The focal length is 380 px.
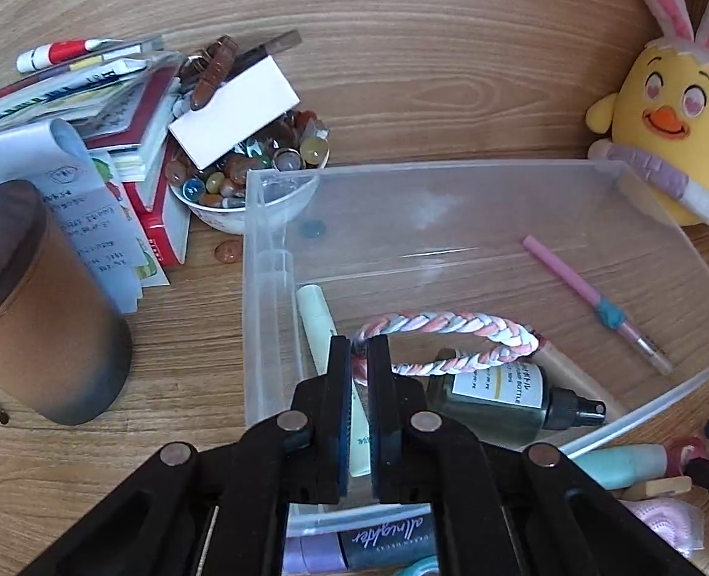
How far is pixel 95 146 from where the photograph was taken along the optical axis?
0.140 m

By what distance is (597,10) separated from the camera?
21.8 centimetres

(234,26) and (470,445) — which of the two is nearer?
(470,445)

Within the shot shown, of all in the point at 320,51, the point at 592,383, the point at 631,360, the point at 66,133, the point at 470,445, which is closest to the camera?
the point at 470,445

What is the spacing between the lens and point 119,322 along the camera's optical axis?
191 mm

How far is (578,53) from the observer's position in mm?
256

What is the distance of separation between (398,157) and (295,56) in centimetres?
12.9

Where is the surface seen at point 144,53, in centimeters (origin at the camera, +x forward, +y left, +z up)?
(14.1, 10.6, 11.4)

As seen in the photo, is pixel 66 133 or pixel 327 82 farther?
pixel 327 82

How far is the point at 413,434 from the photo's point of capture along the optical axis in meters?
0.076

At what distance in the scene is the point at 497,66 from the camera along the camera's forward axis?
262 mm

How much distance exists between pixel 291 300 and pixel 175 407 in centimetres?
9.0

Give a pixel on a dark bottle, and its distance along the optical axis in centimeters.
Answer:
[509,400], 14.6 centimeters

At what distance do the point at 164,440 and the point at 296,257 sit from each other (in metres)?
0.135

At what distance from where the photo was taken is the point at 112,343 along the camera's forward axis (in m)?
0.174

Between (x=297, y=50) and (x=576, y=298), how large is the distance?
262mm

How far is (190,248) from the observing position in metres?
0.251

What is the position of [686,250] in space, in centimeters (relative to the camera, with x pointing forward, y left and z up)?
(16.8, -20.7, 1.7)
